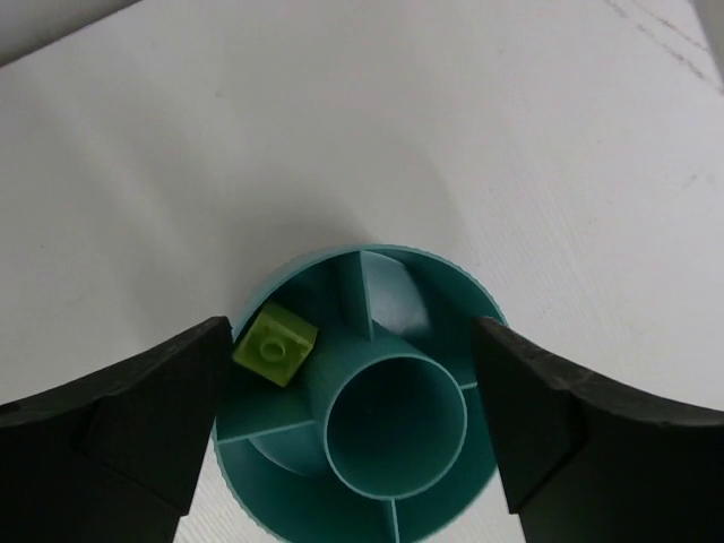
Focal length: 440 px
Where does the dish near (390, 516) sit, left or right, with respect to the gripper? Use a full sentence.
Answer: Relative to the end effector, the dish near (390, 516) falls on the right.
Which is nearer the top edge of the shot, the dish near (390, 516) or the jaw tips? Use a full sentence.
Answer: The jaw tips are nearer the top of the shot than the dish near (390, 516).
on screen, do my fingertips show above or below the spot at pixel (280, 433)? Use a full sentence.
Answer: The fingertips appear above the spot at pixel (280, 433) in the frame.
